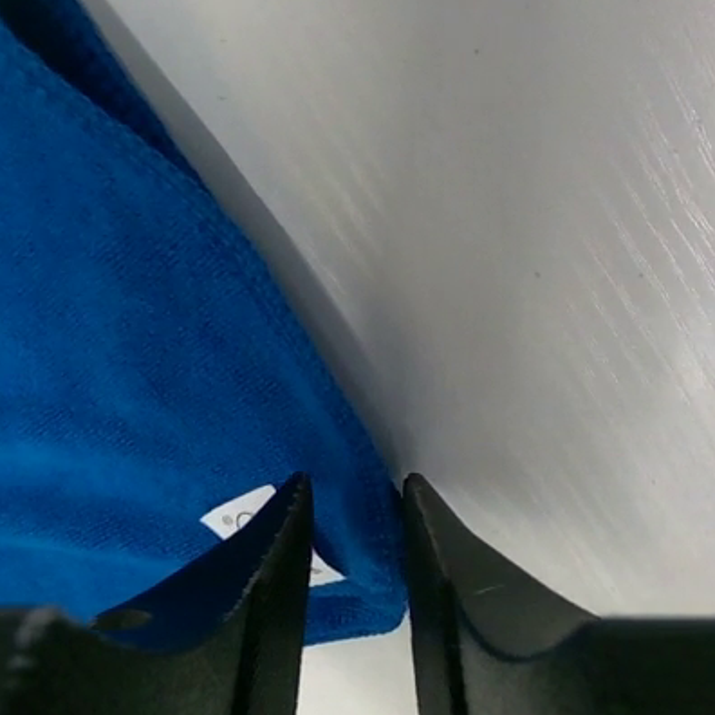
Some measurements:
Left/right offset of the blue towel seen at [42, 358] with respect to the end effector?
A: 7.7 cm right
B: 7.7 cm left

B

Robot, how far forward along the approach axis is the blue towel seen at [42, 358] from your fingertips?
A: 3.8 cm
B: 1.2 cm
C: 2.1 cm

A

